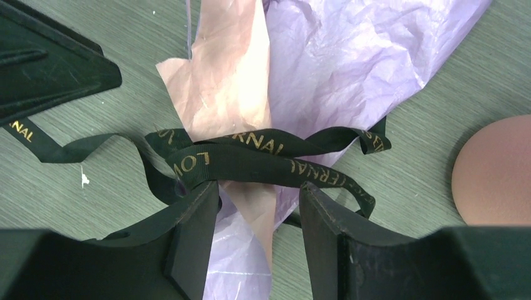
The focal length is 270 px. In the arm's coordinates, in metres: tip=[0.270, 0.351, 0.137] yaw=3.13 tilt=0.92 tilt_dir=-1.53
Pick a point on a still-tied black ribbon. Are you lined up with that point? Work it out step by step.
Still-tied black ribbon: at (251, 156)
Where the gripper would land if it went straight down: (258, 184)
Gap right in the image ≈ -0.003 m
Gap up in the image ≈ 0.016 m
Image right, in the arm's axes = (cos(yaw), sin(yaw)) = (cos(3.13), sin(3.13)) = (-1.000, 0.012)
Image up, in the arm's axes = (-sin(yaw), cos(yaw)) = (-0.012, -1.000)
Move = gap right × image right + gap up × image up = -0.003 × (-1.000, 0.012) + 0.016 × (-0.012, -1.000) = (0.003, -0.016) m
Target = tip + move = (0.270, 0.351) + (0.003, -0.016) = (0.273, 0.335) m
Length of the move = √(0.003² + (-0.016)²) = 0.016 m
Lined up (within 0.02 m)? 0.016 < 0.02, so yes
